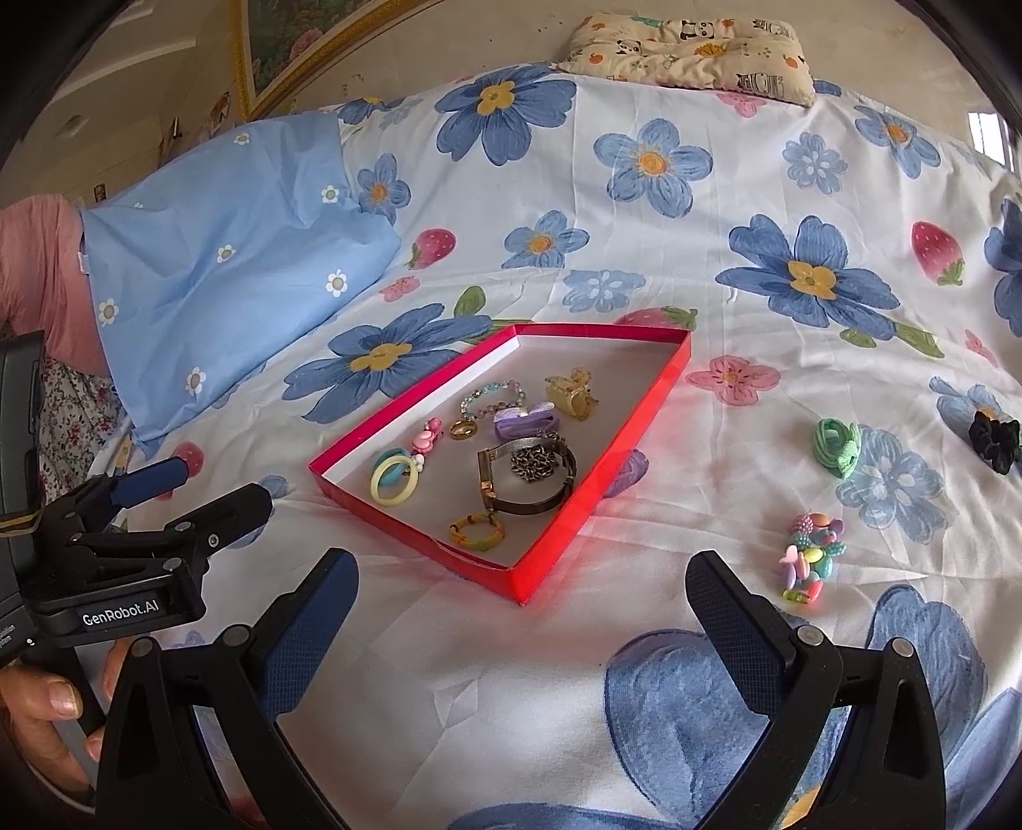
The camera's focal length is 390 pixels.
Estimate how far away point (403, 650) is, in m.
0.146
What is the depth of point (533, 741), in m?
0.108
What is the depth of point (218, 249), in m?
0.570
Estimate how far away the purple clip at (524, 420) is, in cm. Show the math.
Physical size: about 4.9 cm
Edges: (494, 426), (558, 415)
Apparent size = sqrt((558 - 494)^2 + (426 - 415)^2) = 65 px
Distance = focal length * physical size / apparent size = 390 * 4.9 / 65 = 29.4 cm
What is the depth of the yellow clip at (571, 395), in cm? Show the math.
Physical size: about 3.4 cm
Edges: (567, 377), (577, 418)
Apparent size = sqrt((577 - 567)^2 + (418 - 377)^2) = 42 px
Distance = focal length * physical size / apparent size = 390 * 3.4 / 42 = 31.6 cm
